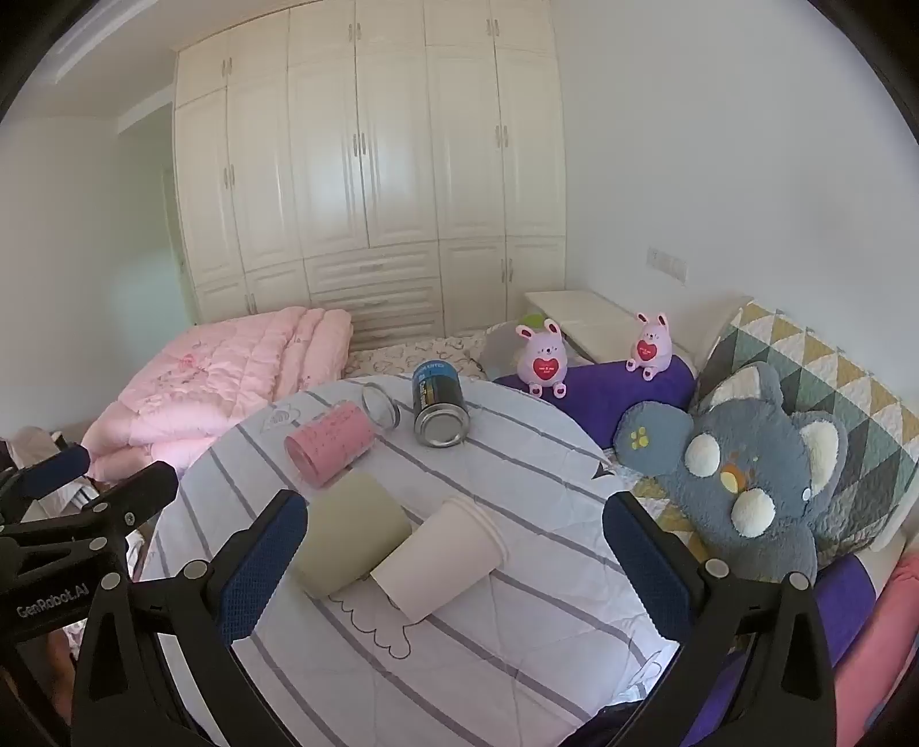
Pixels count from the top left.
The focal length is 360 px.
The range from the camera to the grey plush toy is 491 mm.
The vector from the pink quilt at (221, 372) to the pink tumbler at (330, 442) has a length of 947 mm.
The true width of the dark can is 60 mm.
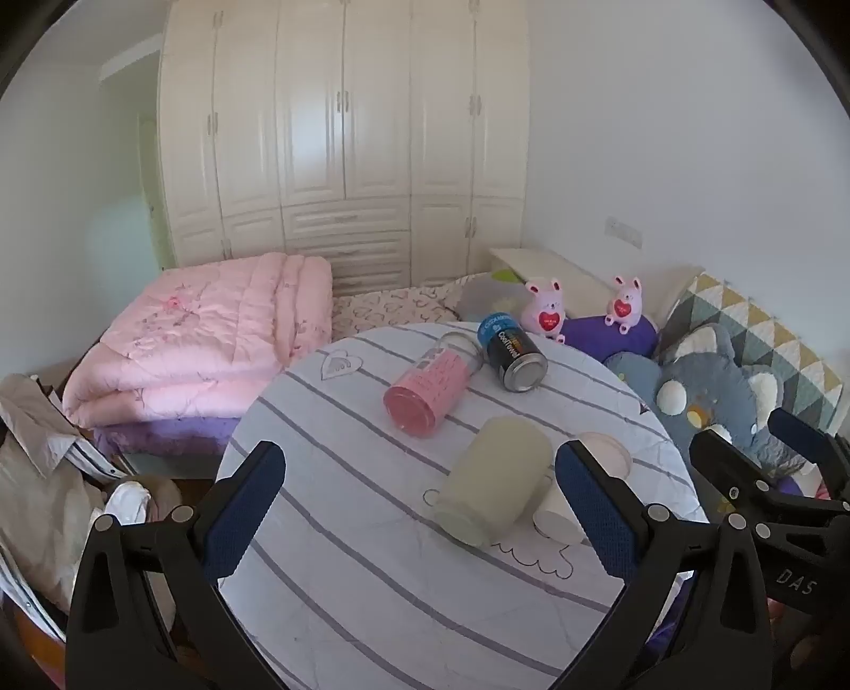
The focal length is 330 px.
The range from the camera to the pink tumbler is 343 mm.
The vector from the dark drink can at (520, 365) to the pink quilt at (205, 338) has a length of 864 mm.
The true width of the dark drink can is 64 mm.
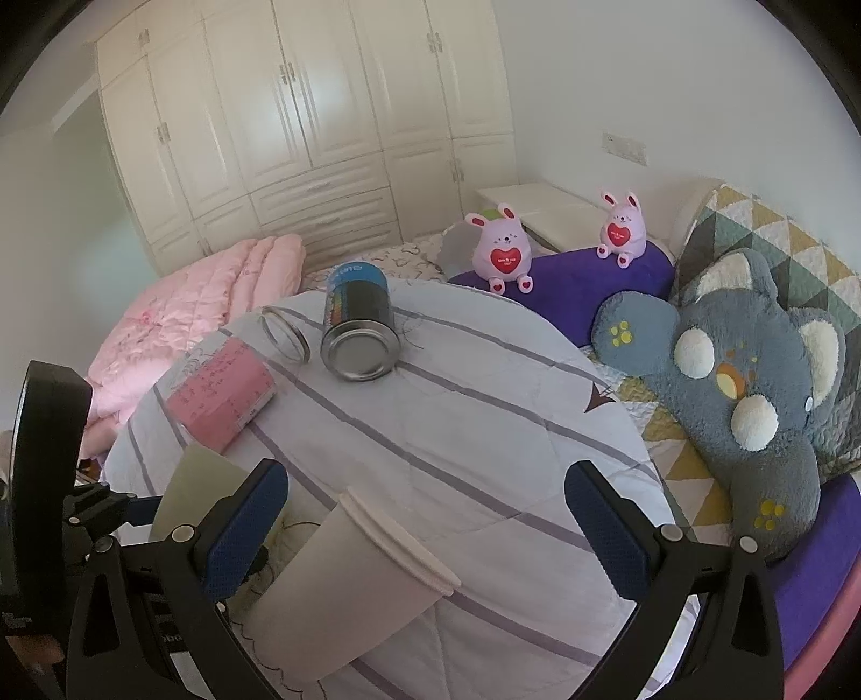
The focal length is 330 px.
The range from the camera to the white paper cup at (363, 577) is 115 mm.
The vector from the black can at (360, 348) to the white paper cup at (363, 577) has a length of 179 mm.
The true width of the black can is 58 mm.
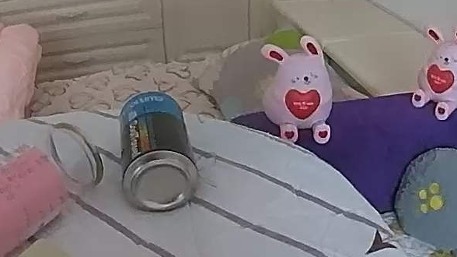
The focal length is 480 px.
The range from the camera to the pink tumbler is 370 mm.
The vector from the dark can at (158, 169) to the pink tumbler at (20, 194) has a length of 116 mm.
